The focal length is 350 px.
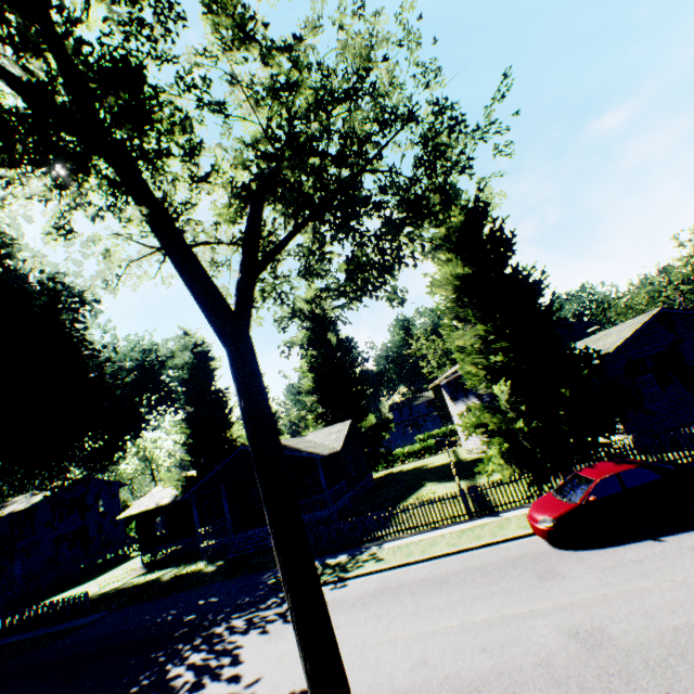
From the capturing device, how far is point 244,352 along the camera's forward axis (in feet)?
15.0

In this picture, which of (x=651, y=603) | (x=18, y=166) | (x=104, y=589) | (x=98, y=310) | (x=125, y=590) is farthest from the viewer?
(x=98, y=310)

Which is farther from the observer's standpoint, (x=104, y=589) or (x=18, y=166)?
(x=104, y=589)

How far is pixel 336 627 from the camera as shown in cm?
984

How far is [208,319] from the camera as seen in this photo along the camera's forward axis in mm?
4734

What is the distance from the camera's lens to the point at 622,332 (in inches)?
774

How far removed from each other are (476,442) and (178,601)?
26.7 metres

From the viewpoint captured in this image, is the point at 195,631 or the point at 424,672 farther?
the point at 195,631

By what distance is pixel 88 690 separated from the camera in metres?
10.7

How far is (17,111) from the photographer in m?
6.21

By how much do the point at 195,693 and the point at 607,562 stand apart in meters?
11.0

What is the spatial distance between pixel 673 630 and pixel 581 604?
5.56 ft

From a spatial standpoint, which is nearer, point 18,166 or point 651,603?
point 18,166

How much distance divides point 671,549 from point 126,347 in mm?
35060

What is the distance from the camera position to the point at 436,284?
17.0 metres

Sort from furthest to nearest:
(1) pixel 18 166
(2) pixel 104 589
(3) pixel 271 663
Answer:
(2) pixel 104 589, (3) pixel 271 663, (1) pixel 18 166

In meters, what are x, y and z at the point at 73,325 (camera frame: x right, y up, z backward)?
(-19.01, 1.47, -24.09)

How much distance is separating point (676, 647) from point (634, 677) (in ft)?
3.26

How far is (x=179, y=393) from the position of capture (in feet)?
106

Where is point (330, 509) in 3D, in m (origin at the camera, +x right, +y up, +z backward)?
(-1.10, -10.62, -22.73)

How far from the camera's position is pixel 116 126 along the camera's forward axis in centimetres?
696

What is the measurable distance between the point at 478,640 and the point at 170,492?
31997 mm

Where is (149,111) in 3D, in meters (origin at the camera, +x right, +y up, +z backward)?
(-3.86, 4.60, -6.76)
